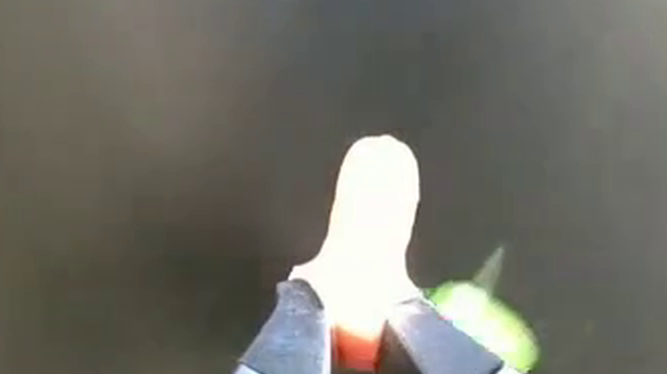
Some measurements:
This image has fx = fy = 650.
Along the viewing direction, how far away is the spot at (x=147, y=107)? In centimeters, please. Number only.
16.3

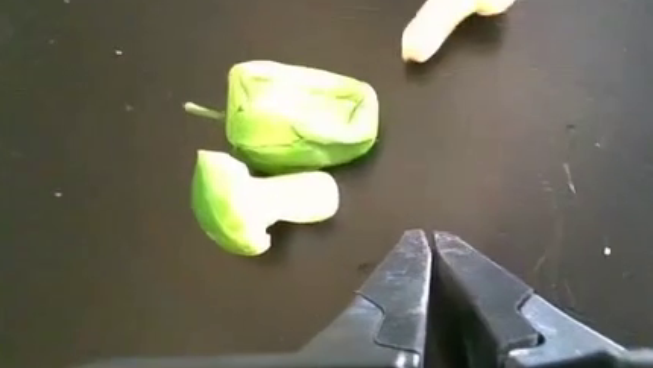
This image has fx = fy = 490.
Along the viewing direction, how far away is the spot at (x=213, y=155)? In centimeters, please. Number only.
12.6

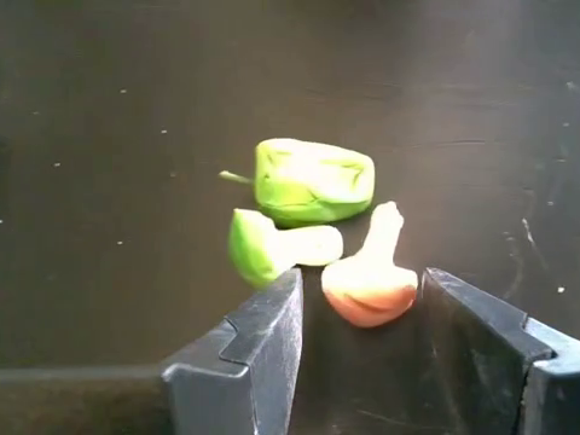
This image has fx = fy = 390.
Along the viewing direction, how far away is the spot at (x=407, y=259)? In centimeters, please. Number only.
13.1

